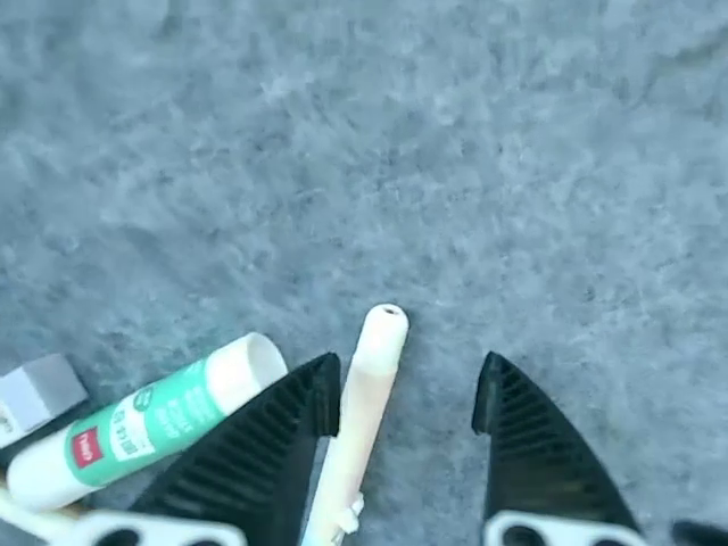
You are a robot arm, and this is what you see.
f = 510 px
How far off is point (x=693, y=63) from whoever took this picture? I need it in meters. About 0.114 meters
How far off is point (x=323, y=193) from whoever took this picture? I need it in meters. About 0.129 meters
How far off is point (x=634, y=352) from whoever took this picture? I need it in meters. About 0.139 meters
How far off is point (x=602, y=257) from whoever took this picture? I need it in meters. About 0.130 meters
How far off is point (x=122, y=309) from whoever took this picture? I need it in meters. About 0.145 meters
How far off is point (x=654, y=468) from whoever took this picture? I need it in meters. About 0.152 meters
